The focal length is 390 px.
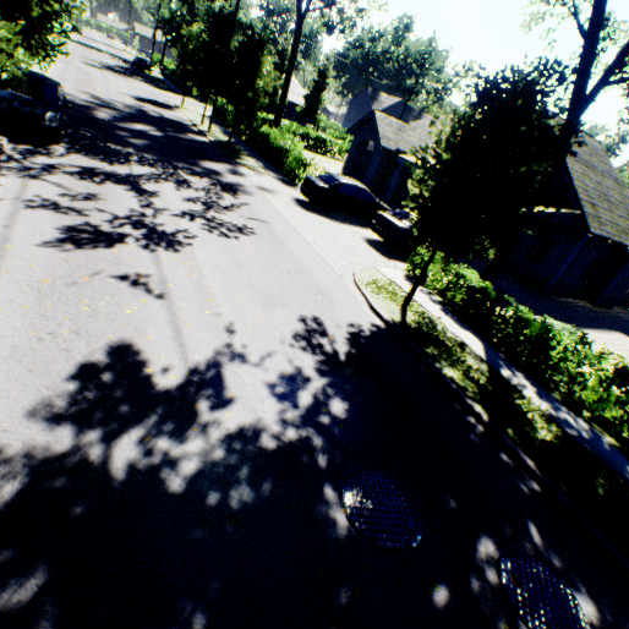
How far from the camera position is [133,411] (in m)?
4.93

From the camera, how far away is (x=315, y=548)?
14.2ft

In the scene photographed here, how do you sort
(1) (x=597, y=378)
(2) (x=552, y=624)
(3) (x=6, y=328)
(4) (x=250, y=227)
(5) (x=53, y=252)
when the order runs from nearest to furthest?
(2) (x=552, y=624)
(3) (x=6, y=328)
(5) (x=53, y=252)
(1) (x=597, y=378)
(4) (x=250, y=227)

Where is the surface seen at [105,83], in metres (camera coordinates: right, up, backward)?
(-16.22, 17.95, -29.45)

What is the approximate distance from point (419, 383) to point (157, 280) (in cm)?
572

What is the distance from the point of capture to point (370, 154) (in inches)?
1206

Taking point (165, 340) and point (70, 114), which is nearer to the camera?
point (165, 340)

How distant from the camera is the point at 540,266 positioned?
20243 millimetres

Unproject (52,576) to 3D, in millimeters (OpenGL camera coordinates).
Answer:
(-2176, -2169, -3246)

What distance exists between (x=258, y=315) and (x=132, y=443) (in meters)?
3.97

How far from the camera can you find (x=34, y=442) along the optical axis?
4126 mm

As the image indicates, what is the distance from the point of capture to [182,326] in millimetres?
6828

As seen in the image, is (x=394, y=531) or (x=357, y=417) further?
(x=357, y=417)

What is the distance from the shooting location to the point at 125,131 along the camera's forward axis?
17987 millimetres

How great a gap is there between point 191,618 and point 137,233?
26.7 ft

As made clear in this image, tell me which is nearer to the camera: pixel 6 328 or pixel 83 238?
pixel 6 328

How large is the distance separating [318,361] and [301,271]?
4137 mm

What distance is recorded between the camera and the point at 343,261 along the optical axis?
13.0 meters

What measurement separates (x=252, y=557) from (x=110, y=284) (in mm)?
5345

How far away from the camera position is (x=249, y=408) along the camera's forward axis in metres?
5.73

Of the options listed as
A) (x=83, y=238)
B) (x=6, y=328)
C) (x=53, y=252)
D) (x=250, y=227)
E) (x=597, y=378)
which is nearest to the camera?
(x=6, y=328)

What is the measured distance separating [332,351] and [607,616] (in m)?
5.27

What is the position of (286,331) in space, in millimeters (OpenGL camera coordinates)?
(-566, -326, -7973)
